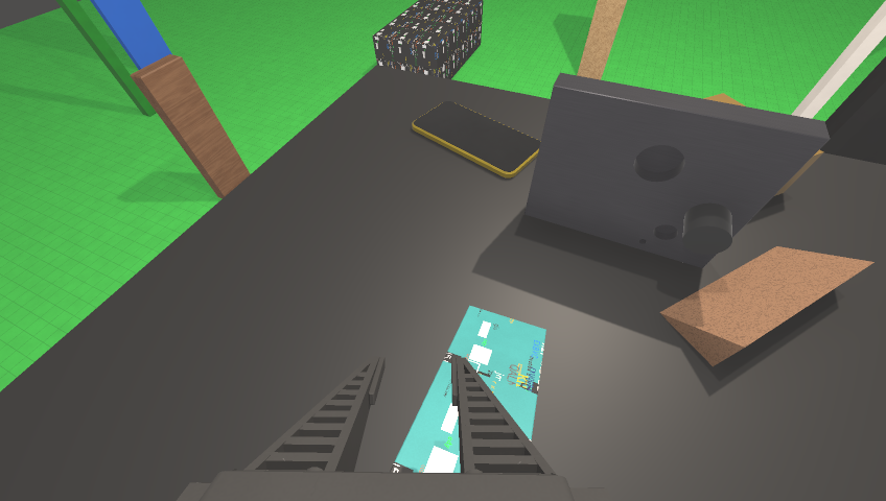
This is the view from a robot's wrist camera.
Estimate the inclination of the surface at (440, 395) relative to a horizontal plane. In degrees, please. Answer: 25 degrees
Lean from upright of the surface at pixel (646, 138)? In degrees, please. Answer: 0 degrees
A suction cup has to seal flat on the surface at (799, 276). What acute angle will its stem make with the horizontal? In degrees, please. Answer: 54 degrees
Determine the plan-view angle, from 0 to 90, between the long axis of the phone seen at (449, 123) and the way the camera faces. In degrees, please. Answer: 47 degrees
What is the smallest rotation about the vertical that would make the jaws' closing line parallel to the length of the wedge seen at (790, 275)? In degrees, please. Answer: 27 degrees
